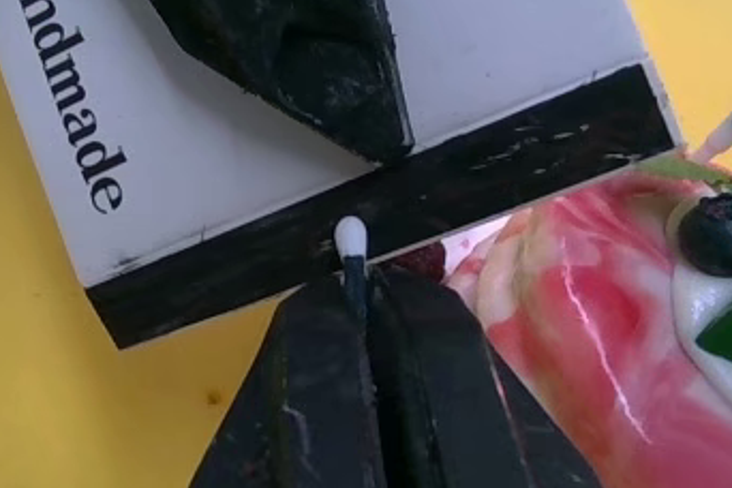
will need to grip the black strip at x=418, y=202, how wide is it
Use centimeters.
1.1 cm
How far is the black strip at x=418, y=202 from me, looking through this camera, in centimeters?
11.5 cm
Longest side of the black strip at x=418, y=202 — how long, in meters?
0.085 m
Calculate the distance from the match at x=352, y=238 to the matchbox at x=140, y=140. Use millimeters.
34 mm
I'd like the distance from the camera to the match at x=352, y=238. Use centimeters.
11.2 cm
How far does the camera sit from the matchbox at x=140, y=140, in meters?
0.122 m
